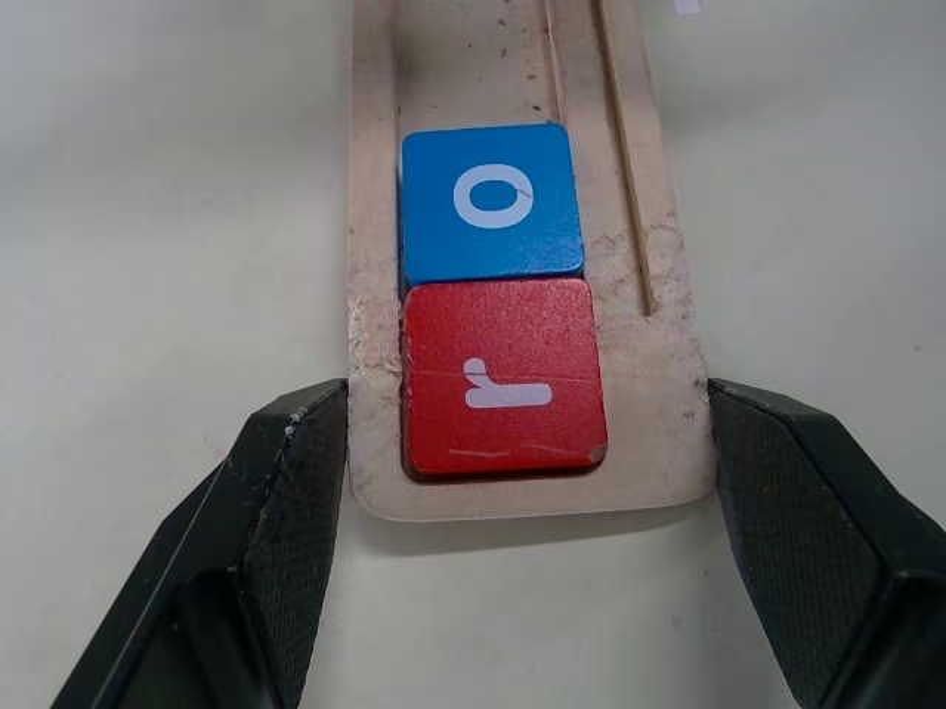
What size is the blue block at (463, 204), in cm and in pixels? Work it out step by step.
Physical size ~ 3.1 cm
Opposite edges: (402, 209), (576, 197)
Size in the image = sqrt((576 - 402)**2 + (209 - 197)**2) = 174 px
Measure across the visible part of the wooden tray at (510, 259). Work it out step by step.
Physical size ~ 6.1 cm
Opposite edges: (349, 259), (685, 259)
Size in the image = 685 - 349 = 336 px
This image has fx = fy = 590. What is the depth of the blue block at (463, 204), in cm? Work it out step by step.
Depth = focal length * physical size / size in the image = 590 * 3.1 / 174 = 10.5 cm
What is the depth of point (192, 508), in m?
0.066
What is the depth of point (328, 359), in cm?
11.1
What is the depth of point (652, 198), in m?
0.110
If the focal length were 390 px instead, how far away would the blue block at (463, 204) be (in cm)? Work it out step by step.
Depth = focal length * physical size / size in the image = 390 * 3.1 / 174 = 6.9 cm
